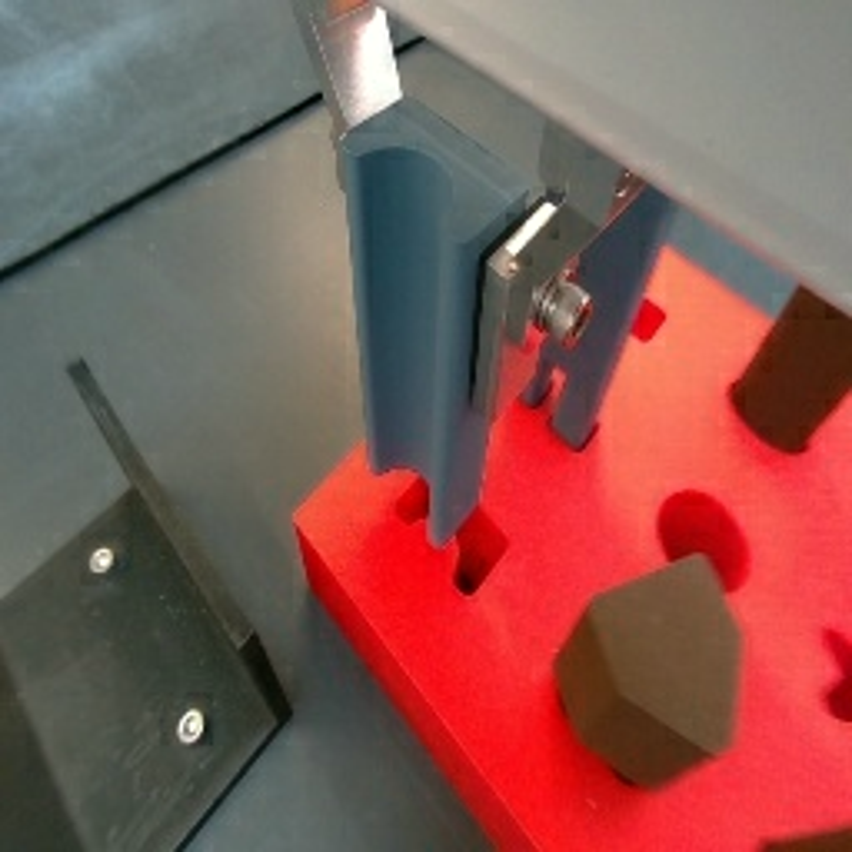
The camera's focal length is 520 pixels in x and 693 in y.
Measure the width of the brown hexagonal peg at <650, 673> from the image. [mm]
50 millimeters

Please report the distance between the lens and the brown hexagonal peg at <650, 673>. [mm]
134 millimeters

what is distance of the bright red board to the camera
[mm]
181 millimeters

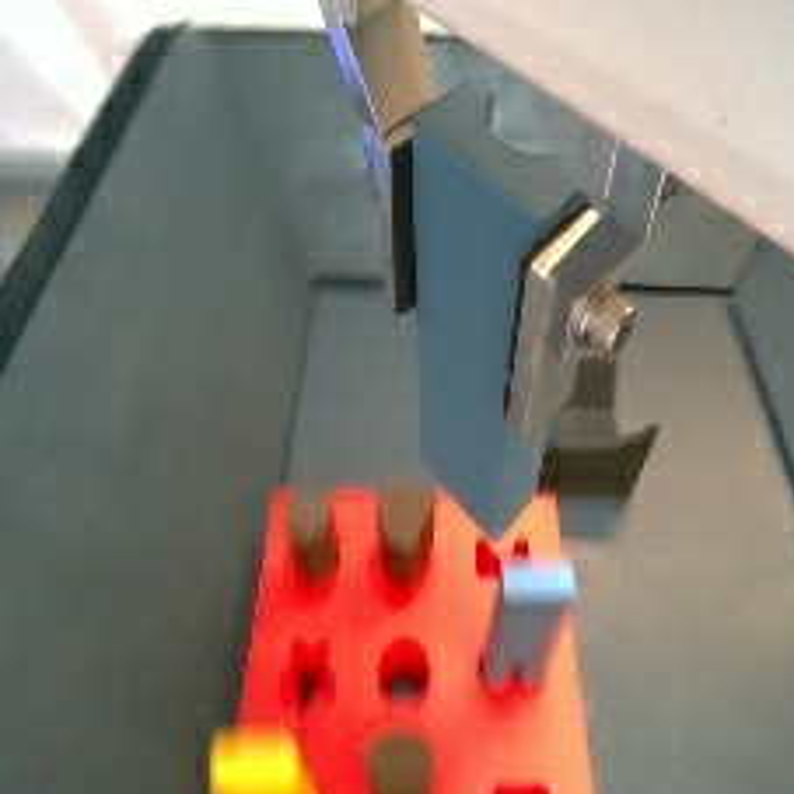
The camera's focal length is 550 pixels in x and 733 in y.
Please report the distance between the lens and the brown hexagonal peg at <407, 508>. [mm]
381 millimeters

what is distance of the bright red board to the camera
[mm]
359 millimeters

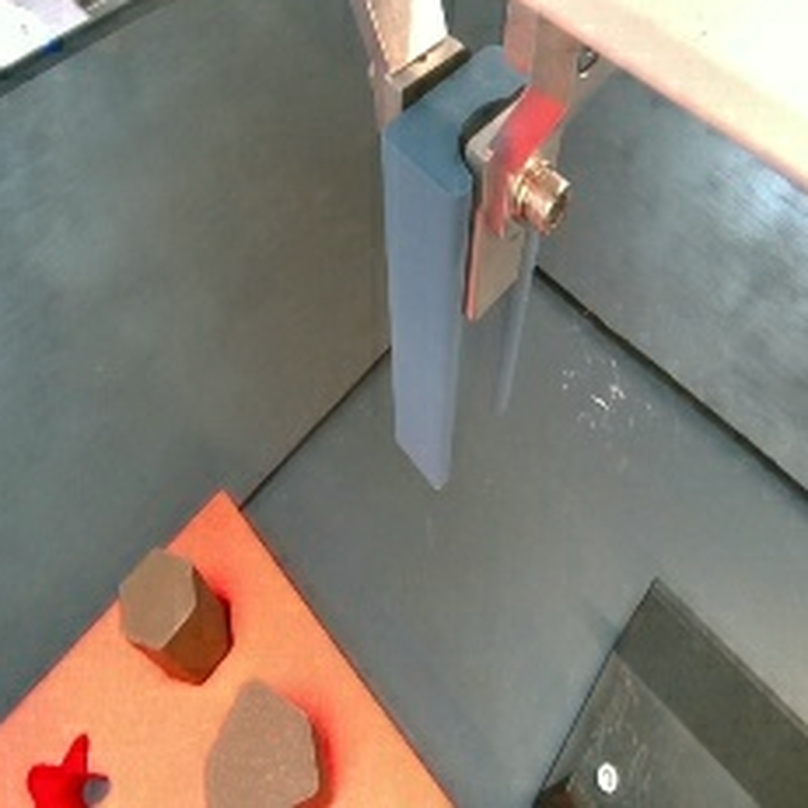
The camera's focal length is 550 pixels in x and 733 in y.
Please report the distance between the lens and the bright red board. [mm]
249 millimeters

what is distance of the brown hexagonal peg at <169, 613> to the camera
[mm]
223 millimeters

